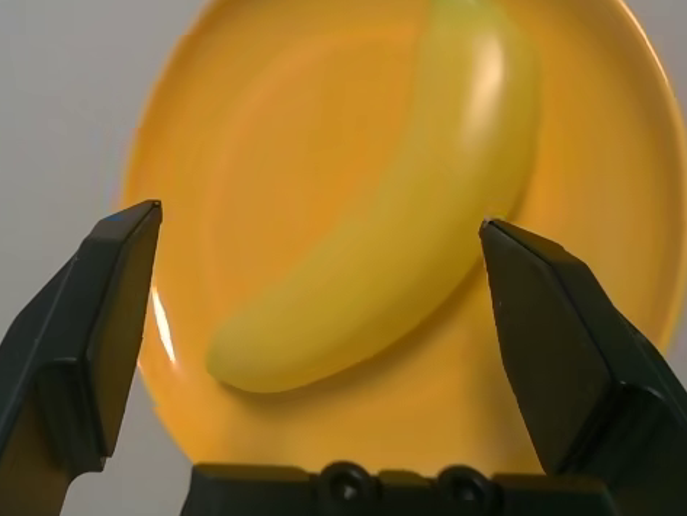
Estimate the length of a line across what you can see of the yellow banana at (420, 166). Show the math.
Real span ≈ 12.4 cm
Edges: (298, 387), (504, 18)
Span in pixels = √((504 − 298)² + (387 − 18)²) = 423 px
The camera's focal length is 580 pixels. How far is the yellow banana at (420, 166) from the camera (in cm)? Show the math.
Distance from the camera = focal length × real span ÷ span in pixels = 580 × 12.4 ÷ 423 = 17.0 cm
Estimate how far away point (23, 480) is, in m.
0.072
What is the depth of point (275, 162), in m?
0.203
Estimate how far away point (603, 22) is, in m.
0.135
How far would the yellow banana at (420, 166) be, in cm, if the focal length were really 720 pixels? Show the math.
Distance from the camera = focal length × real span ÷ span in pixels = 720 × 12.4 ÷ 423 = 21.1 cm
